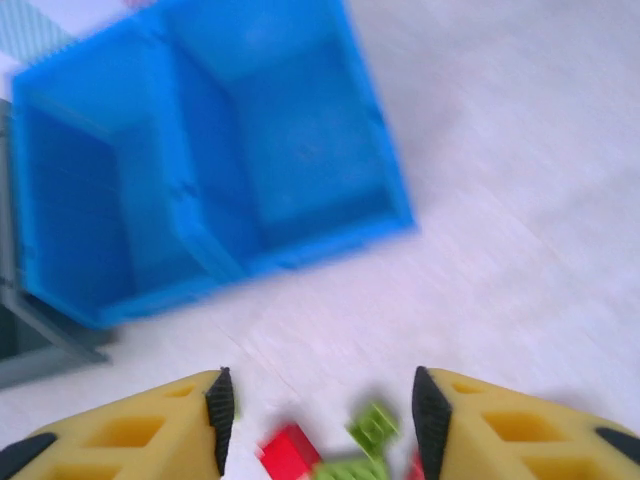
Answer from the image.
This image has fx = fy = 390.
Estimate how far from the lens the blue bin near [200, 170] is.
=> 293 millimetres
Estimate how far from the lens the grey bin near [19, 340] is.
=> 432 millimetres
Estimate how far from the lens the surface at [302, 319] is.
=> 358 millimetres
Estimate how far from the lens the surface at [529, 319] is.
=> 308 millimetres
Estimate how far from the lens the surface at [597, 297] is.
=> 298 millimetres
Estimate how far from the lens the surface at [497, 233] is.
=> 324 millimetres
